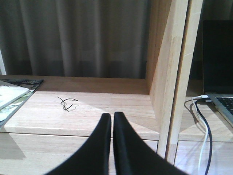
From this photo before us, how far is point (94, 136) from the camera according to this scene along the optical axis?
0.09 m

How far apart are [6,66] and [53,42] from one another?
0.22 m

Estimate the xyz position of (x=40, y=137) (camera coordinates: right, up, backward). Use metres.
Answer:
(-0.154, -0.124, -0.394)

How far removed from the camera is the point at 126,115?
0.43 m

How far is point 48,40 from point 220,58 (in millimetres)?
589

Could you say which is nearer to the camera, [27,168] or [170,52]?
[170,52]

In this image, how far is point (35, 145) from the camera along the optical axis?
40.3 cm

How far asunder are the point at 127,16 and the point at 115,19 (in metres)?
0.04

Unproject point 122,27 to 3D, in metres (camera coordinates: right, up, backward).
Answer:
(0.041, 0.192, -0.659)

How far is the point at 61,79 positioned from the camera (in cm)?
65.3

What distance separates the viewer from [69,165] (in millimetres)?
64

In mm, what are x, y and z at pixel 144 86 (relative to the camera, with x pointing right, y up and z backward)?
(107, -20, -598)

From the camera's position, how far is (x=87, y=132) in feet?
1.27

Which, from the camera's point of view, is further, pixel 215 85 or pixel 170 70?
pixel 215 85

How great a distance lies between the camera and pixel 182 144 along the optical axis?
38.5 cm

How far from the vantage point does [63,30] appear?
26.45 inches

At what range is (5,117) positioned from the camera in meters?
0.41

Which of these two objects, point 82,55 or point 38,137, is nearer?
point 38,137

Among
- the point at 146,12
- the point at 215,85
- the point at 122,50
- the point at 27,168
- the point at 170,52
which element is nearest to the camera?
the point at 170,52

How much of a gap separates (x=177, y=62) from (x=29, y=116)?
1.146ft

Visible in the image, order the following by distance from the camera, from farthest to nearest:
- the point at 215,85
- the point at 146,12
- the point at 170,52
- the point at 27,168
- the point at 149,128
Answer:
the point at 146,12 > the point at 215,85 > the point at 27,168 > the point at 149,128 > the point at 170,52

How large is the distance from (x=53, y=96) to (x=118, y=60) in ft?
0.96

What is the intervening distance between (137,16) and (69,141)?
467mm
